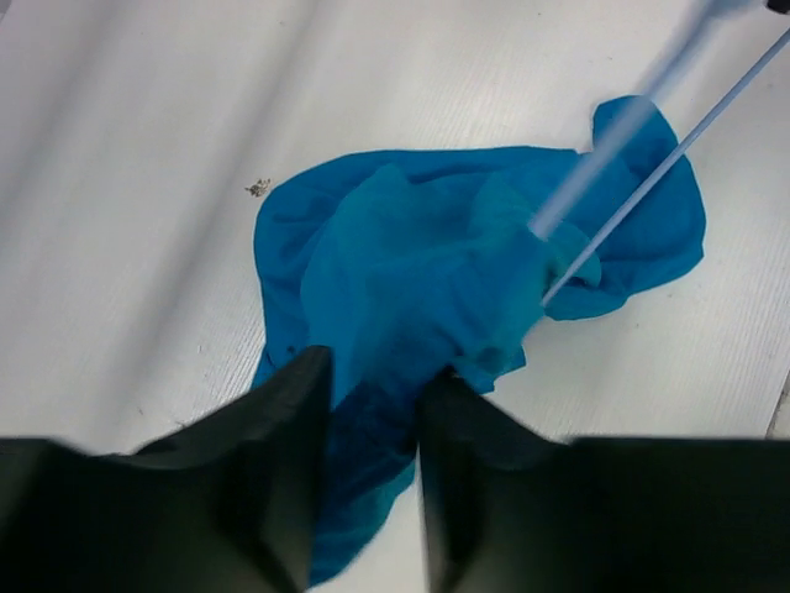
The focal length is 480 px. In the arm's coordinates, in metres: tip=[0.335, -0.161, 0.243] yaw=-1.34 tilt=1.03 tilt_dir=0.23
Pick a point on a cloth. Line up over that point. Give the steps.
Cloth: pixel (421, 293)
Spot straight below the gripper: (372, 358)
Offset right in the image ~ 0.014 m
Offset up in the image ~ 0.016 m
Image right, in the arm's axes = (cos(yaw), sin(yaw)) = (cos(-1.34), sin(-1.34)) = (0.229, -0.973)
Image up, in the arm's axes = (-sin(yaw), cos(yaw)) = (0.973, 0.229)
Move = offset right * image right + offset up * image up = 0.014 * (0.229, -0.973) + 0.016 * (0.973, 0.229) = (0.019, -0.010) m
New position = tip + move = (0.335, -0.161) + (0.019, -0.010) = (0.354, -0.171) m
Distance to move = sqrt(0.019**2 + (-0.010)**2) = 0.021 m
Lined up to begin with (within 0.02 m)? 0.021 >= 0.02, so no
